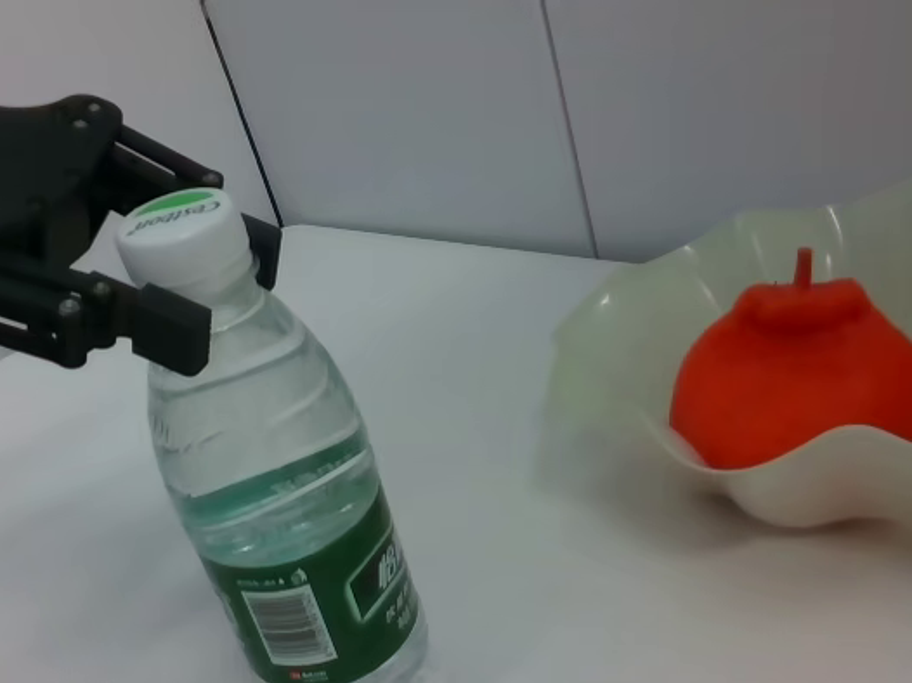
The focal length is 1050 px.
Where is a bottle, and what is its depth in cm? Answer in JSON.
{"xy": [266, 463], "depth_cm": 29.6}
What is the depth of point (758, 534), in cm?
36.8
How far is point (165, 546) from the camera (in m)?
0.489
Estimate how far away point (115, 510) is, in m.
0.541
